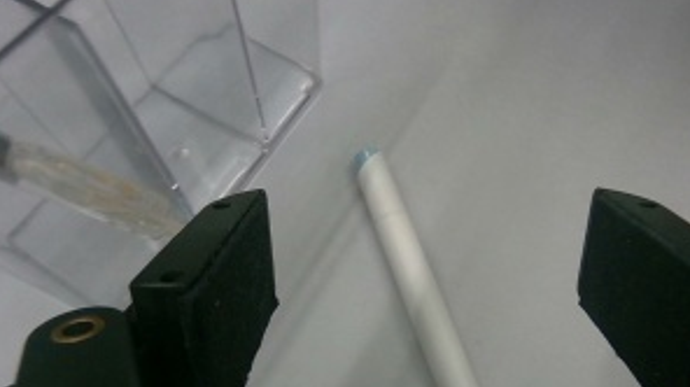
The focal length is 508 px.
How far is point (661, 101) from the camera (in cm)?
22.5
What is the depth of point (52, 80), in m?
0.10
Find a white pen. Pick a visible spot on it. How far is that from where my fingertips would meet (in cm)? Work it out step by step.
Where the fingertips would meet: pixel (439, 256), depth ≈ 11.2 cm
White pen: pixel (429, 318), depth ≈ 16.8 cm
Forward = object depth − fingertip depth = 16.8 − 11.2 = 5.6 cm
Right of the fingertips ≈ 0.2 cm
Down from the fingertips ≈ 2.1 cm
Straight-line distance = √(forward² + right² + down²) = √(5.6² + 0.2² + 2.1²) = 6.0 cm
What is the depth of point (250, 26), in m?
0.14
